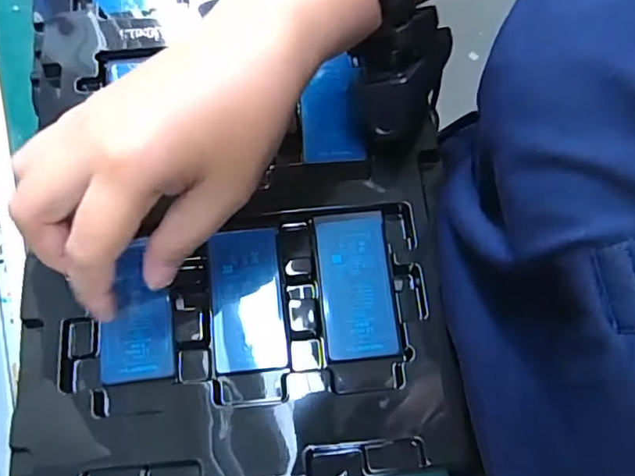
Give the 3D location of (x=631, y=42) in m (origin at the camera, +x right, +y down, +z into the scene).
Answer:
(0.087, -0.054, 0.157)

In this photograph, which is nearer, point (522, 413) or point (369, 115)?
point (522, 413)

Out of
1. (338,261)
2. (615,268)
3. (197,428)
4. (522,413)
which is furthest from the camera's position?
(338,261)

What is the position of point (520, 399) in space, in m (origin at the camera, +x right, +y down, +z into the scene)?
(0.076, 0.061, 0.204)

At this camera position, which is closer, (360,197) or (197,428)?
(197,428)

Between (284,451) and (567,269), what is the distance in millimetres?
144

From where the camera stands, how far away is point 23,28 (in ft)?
1.779

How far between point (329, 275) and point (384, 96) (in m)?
0.092

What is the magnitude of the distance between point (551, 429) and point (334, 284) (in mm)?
127

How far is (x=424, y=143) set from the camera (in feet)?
0.995

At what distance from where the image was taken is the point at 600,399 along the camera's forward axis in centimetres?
15.9

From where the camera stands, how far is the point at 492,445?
0.214 metres

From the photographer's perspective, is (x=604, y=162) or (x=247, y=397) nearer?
(x=604, y=162)

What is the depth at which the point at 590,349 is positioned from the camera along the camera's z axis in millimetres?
166

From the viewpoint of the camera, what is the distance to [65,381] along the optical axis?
0.845ft

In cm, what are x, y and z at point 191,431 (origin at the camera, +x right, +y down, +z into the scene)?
(-5.8, 9.0, 25.0)

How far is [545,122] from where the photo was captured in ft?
0.575

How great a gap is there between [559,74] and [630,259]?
2.33 inches

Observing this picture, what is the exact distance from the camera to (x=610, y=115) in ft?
0.532

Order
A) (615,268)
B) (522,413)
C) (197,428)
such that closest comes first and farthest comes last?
1. (615,268)
2. (522,413)
3. (197,428)

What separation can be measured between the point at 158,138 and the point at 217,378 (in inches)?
4.82

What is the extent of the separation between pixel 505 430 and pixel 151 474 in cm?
15.9

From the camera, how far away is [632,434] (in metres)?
0.153
